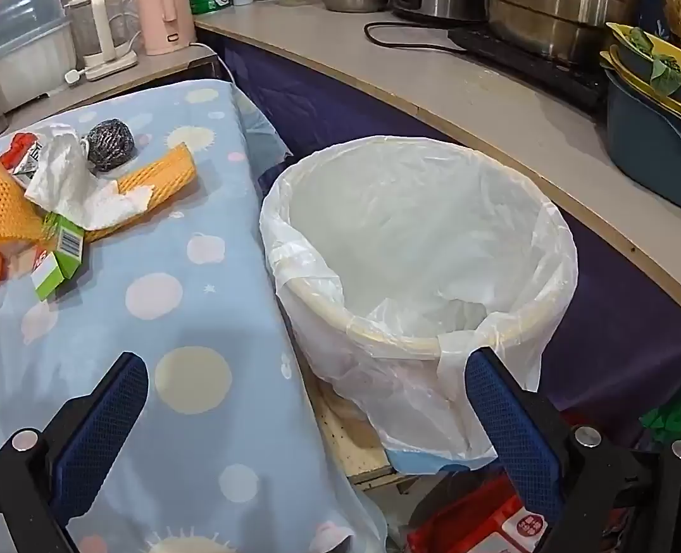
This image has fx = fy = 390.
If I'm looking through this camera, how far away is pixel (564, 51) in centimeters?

around 42.9 centimeters

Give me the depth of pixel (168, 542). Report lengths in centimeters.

around 17.0 centimeters

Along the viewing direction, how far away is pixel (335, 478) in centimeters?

around 22.4 centimeters

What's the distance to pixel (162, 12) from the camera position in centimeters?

around 71.5 centimeters

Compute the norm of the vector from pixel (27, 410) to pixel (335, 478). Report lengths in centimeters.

around 22.4 centimeters

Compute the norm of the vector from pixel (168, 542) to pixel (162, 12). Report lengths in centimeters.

around 101.0 centimeters

